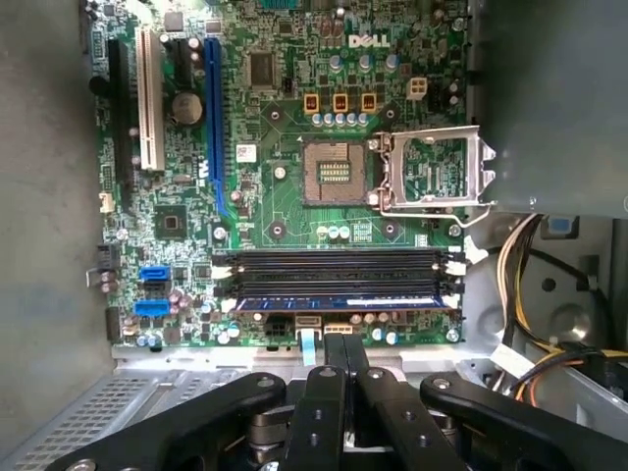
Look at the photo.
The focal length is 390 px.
Give the depth of the spot at pixel (441, 455) relative to the camera. Use cm. Answer: 7.3
What's the z-distance of the spot at pixel (154, 25) from the camera (cm)? Answer: 24.7
The ram @ (339, 301) — depth (cm)? Answer: 24.9
Say the depth of the spot at pixel (553, 330). Use cm. Answer: 27.5
Is the spot at pixel (419, 455) in front of the motherboard @ (286, 187), as seen from the camera? Write 1 for yes and 0 for no. Answer: 1
In this picture, how far from the camera is the spot at pixel (225, 271) (cm)? Answer: 24.7
